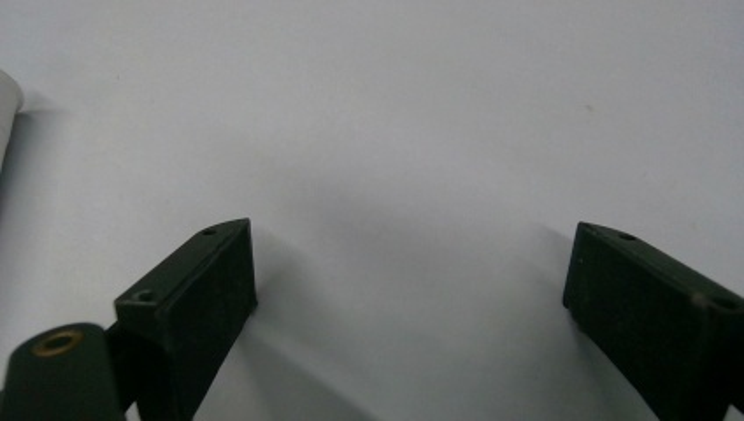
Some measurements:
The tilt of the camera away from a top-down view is 28 deg.
